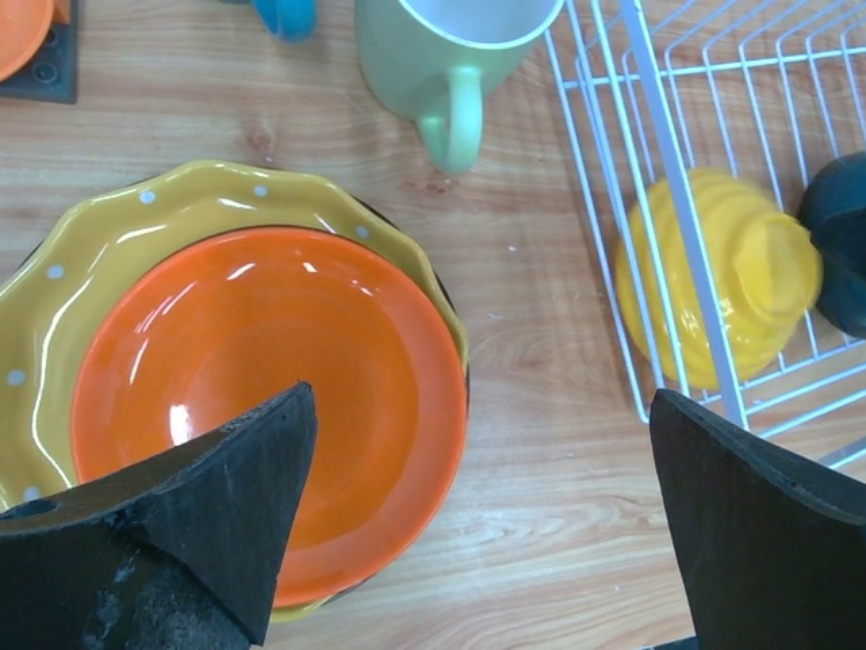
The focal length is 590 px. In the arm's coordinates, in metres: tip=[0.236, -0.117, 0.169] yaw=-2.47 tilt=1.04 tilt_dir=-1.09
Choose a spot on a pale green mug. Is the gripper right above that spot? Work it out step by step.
Pale green mug: pixel (443, 48)
Where the gripper would land: (398, 398)
Offset right in the picture ~ 0.003 m
Offset up in the picture ~ 0.133 m
Picture right, in the arm's axes = (cos(yaw), sin(yaw)) = (cos(-2.47), sin(-2.47)) = (-0.783, -0.622)
Picture up, in the arm's axes = (-sin(yaw), cos(yaw)) = (0.622, -0.783)
Move = offset right * picture right + offset up * picture up = 0.003 * (-0.783, -0.622) + 0.133 * (0.622, -0.783) = (0.080, -0.106) m
New position = tip + move = (0.236, -0.117) + (0.080, -0.106) = (0.316, -0.223) m
Length of the move = sqrt(0.080**2 + (-0.106)**2) = 0.133 m
Lined up (within 0.02 m)? 0.133 >= 0.02, so no
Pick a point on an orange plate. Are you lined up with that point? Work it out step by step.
Orange plate: pixel (272, 308)
Where the gripper would land: (398, 398)
Offset right in the picture ~ -0.055 m
Offset up in the picture ~ 0.037 m
Picture right, in the arm's axes = (cos(yaw), sin(yaw)) = (cos(-2.47), sin(-2.47)) = (-0.783, -0.622)
Picture up, in the arm's axes = (-sin(yaw), cos(yaw)) = (0.622, -0.783)
Move = offset right * picture right + offset up * picture up = -0.055 * (-0.783, -0.622) + 0.037 * (0.622, -0.783) = (0.066, 0.005) m
New position = tip + move = (0.236, -0.117) + (0.066, 0.005) = (0.302, -0.112) m
Length of the move = sqrt(0.066**2 + 0.005**2) = 0.066 m
Lined up (within 0.02 m)? 0.066 >= 0.02, so no
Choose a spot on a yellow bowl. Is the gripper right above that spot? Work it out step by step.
Yellow bowl: pixel (758, 247)
Where the gripper would land: (398, 398)
Offset right in the picture ~ 0.171 m
Offset up in the picture ~ 0.077 m
Picture right, in the arm's axes = (cos(yaw), sin(yaw)) = (cos(-2.47), sin(-2.47)) = (-0.783, -0.622)
Picture up, in the arm's axes = (-sin(yaw), cos(yaw)) = (0.622, -0.783)
Move = offset right * picture right + offset up * picture up = 0.171 * (-0.783, -0.622) + 0.077 * (0.622, -0.783) = (-0.086, -0.167) m
New position = tip + move = (0.236, -0.117) + (-0.086, -0.167) = (0.150, -0.284) m
Length of the move = sqrt((-0.086)**2 + (-0.167)**2) = 0.188 m
Lined up (within 0.02 m)? 0.188 >= 0.02, so no
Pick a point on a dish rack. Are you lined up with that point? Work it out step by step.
Dish rack: pixel (758, 87)
Where the gripper would land: (398, 398)
Offset right in the picture ~ 0.249 m
Offset up in the picture ~ 0.216 m
Picture right, in the arm's axes = (cos(yaw), sin(yaw)) = (cos(-2.47), sin(-2.47)) = (-0.783, -0.622)
Picture up, in the arm's axes = (-sin(yaw), cos(yaw)) = (0.622, -0.783)
Move = offset right * picture right + offset up * picture up = 0.249 * (-0.783, -0.622) + 0.216 * (0.622, -0.783) = (-0.061, -0.324) m
New position = tip + move = (0.236, -0.117) + (-0.061, -0.324) = (0.175, -0.441) m
Length of the move = sqrt((-0.061)**2 + (-0.324)**2) = 0.330 m
Lined up (within 0.02 m)? 0.330 >= 0.02, so no
